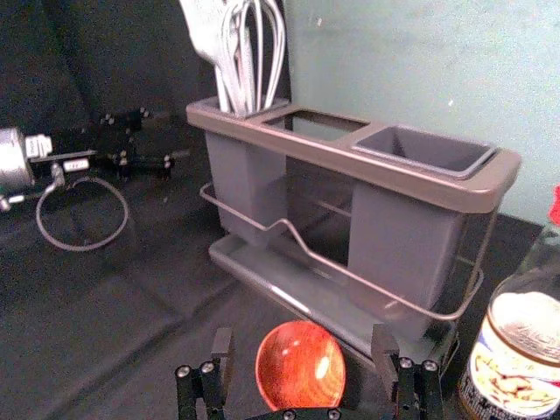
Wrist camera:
### Could you tell me how far apart the spot at x=204, y=306 and the spot at x=333, y=331 really are?
A: 2.7 inches
B: 4.7 inches
B: 4.7 inches

### Camera distance of the spot at x=286, y=40?
A: 15.8 inches
B: 33.9 inches
B: 33.9 inches

### what depth is the spot at x=268, y=25 at
A: 19.9 inches
B: 32.2 inches
B: 32.2 inches

### The spot at x=412, y=231 is how far from the camera?
A: 7.4 inches
B: 25.6 inches
C: 13.8 inches
D: 47.5 inches
A: 7.4 inches

### Identify the one closer to the camera: the spot at x=333, y=331 or the spot at x=204, y=306.
A: the spot at x=333, y=331
B: the spot at x=204, y=306
A: the spot at x=333, y=331

### is the camera less than 13 inches away from the spot at x=39, y=121
A: No
B: Yes
A: No

### how far the spot at x=412, y=231 from the spot at x=268, y=25
A: 30.7 inches
B: 16.1 inches
A: 30.7 inches

